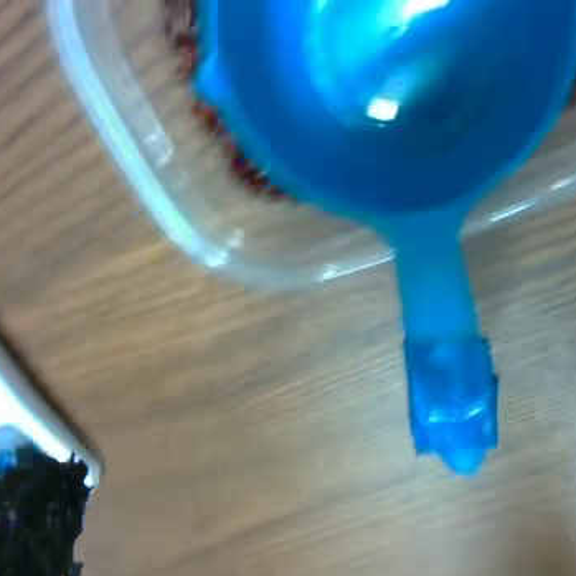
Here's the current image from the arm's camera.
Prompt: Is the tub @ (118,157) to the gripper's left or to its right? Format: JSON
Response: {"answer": "left"}

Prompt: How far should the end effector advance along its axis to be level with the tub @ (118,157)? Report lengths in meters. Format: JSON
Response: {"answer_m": 0.151}

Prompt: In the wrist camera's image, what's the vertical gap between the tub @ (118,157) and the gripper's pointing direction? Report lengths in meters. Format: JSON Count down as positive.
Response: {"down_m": -0.031}

